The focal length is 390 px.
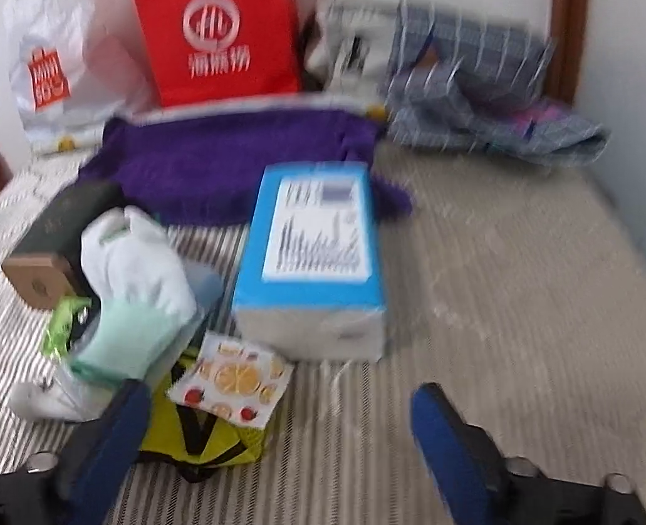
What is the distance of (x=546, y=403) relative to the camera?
0.742ft

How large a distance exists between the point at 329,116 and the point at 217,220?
0.226 m

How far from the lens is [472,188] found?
16.20 inches

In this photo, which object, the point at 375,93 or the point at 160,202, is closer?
the point at 160,202

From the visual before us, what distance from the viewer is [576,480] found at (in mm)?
184

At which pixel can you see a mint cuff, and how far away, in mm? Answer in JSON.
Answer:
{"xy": [131, 338], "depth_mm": 217}

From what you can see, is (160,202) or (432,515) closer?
(432,515)

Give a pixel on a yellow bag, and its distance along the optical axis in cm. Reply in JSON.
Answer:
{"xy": [204, 435], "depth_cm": 20.0}

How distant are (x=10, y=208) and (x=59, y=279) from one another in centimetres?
32.6

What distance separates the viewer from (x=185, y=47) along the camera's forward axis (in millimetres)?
496

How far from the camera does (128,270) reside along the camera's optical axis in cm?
23.2

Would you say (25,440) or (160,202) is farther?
(160,202)

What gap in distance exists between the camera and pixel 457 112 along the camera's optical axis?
1.193ft

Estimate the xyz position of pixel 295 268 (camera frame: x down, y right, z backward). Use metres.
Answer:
(0.004, -0.017, -0.235)

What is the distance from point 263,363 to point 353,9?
1.649ft

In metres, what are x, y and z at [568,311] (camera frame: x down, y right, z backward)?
(0.038, 0.213, -0.283)

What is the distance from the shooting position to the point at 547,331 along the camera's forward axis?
0.883 feet

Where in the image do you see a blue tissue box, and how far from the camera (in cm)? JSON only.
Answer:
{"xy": [314, 250], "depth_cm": 24.7}

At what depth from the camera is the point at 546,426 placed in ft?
0.702

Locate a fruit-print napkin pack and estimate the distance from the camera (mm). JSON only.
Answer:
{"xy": [231, 374], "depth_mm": 214}

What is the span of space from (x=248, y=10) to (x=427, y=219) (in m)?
0.388
